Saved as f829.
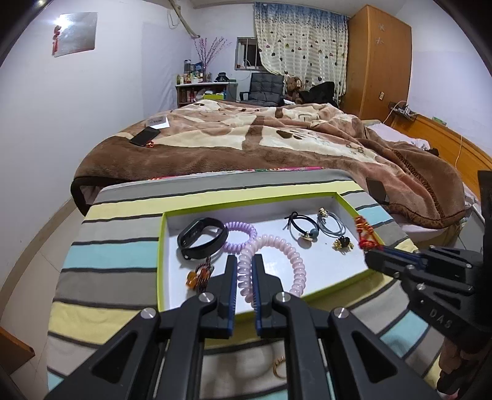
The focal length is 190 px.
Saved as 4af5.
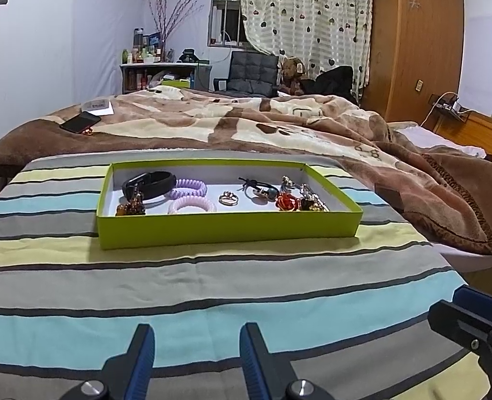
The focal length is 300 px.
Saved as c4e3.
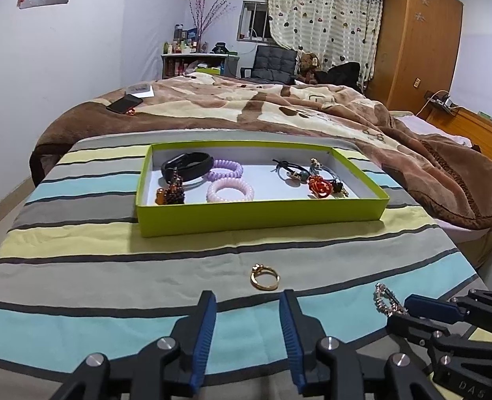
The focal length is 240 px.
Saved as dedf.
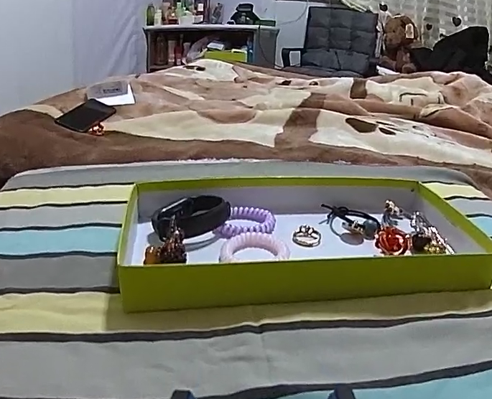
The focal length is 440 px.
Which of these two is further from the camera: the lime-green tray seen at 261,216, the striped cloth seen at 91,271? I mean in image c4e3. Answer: The lime-green tray is the farther one.
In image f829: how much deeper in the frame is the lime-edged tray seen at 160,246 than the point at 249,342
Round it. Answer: My estimate is 5 cm.
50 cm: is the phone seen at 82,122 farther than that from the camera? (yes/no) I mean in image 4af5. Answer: Yes.
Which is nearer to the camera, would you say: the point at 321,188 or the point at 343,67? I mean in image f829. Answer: The point at 321,188, by the look of it.
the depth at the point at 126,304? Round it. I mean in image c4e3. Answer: It's roughly 15 cm from the lens.
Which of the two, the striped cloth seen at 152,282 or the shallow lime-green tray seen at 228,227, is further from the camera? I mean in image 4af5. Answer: The shallow lime-green tray is more distant.
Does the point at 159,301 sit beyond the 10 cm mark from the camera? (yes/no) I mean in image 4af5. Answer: Yes.
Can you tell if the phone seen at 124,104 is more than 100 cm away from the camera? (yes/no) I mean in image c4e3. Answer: No.
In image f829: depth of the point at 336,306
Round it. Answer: Roughly 17 cm.
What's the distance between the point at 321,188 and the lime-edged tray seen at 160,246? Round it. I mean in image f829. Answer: 32 cm or so.
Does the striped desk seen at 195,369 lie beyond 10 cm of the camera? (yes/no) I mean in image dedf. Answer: Yes.
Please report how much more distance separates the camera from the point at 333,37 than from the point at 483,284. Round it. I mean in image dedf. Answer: The point at 333,37 sits 227 cm further back.
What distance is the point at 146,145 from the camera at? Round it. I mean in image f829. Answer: About 66 cm.
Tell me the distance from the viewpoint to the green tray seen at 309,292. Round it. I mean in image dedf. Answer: Somewhere near 28 cm.
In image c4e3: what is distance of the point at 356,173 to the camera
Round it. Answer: 32 cm.
